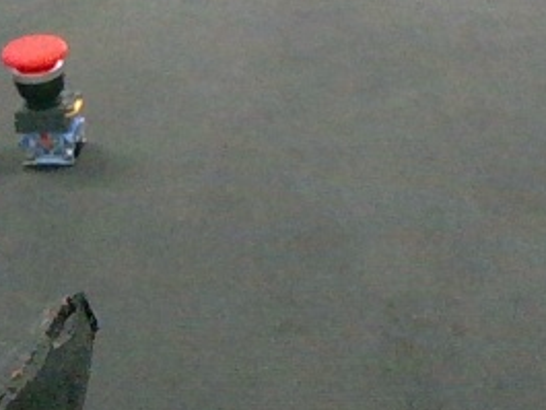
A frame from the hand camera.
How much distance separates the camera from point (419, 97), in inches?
23.9

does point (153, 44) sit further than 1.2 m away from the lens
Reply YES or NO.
NO.

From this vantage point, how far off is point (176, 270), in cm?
45.0

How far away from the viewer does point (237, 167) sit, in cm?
53.1

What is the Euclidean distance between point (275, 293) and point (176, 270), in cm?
5.6

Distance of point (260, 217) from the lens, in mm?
487

